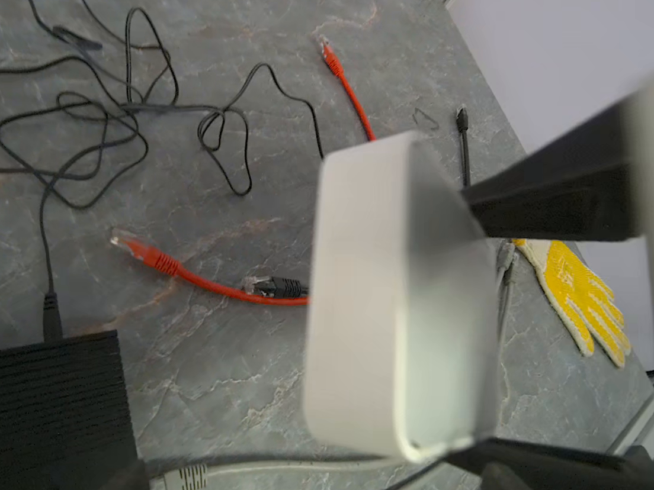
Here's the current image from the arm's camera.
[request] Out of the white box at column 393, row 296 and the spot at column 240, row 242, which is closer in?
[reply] The white box at column 393, row 296, it seems.
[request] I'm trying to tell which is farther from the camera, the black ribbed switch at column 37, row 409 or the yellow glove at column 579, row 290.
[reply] The yellow glove, it's more distant.
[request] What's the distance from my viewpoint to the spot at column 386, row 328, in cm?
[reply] 8.0 cm or so.
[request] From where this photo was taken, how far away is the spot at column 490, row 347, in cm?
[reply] About 12.8 cm.
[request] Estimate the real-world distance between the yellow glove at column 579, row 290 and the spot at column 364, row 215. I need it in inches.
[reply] I get 22.0 in.
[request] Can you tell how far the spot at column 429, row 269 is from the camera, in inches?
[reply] I'd say 3.7 in.
